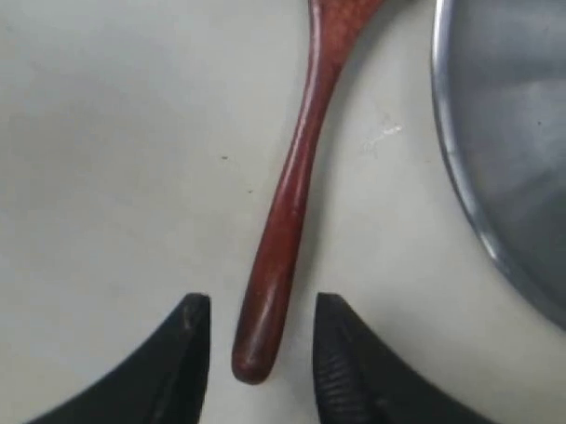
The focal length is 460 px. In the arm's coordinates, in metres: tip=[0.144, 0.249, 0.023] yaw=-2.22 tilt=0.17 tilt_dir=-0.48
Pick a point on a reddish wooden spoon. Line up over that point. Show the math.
Reddish wooden spoon: at (289, 209)
Spot straight below the gripper: (266, 291)
Error right in the picture: about 0.007 m
Error up in the picture: about 0.025 m
Picture right, in the arm's axes = (cos(yaw), sin(yaw)) = (cos(-2.22), sin(-2.22)) = (-0.605, -0.797)
Picture up, in the arm's axes = (-sin(yaw), cos(yaw)) = (0.797, -0.605)
Move = error right * picture right + error up * picture up = 0.007 * (-0.605, -0.797) + 0.025 * (0.797, -0.605) = (0.016, -0.021) m
New position = tip + move = (0.144, 0.249) + (0.016, -0.021) = (0.160, 0.228) m
Length of the move = sqrt(0.016^2 + (-0.021)^2) = 0.026 m
Lined up before moving (within 0.02 m)? 0.026 >= 0.02, so no
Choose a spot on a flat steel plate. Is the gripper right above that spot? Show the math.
Flat steel plate: at (515, 122)
Spot straight below the gripper: (266, 291)
Error right in the picture: about 0.075 m
Error up in the picture: about 0.053 m
Picture right, in the arm's axes = (cos(yaw), sin(yaw)) = (cos(-2.22), sin(-2.22)) = (-0.605, -0.797)
Picture up, in the arm's axes = (-sin(yaw), cos(yaw)) = (0.797, -0.605)
Move = error right * picture right + error up * picture up = 0.075 * (-0.605, -0.797) + 0.053 * (0.797, -0.605) = (-0.003, -0.092) m
New position = tip + move = (0.144, 0.249) + (-0.003, -0.092) = (0.141, 0.157) m
Length of the move = sqrt((-0.003)^2 + (-0.092)^2) = 0.092 m
Lined up (within 0.02 m)? 0.092 >= 0.02, so no
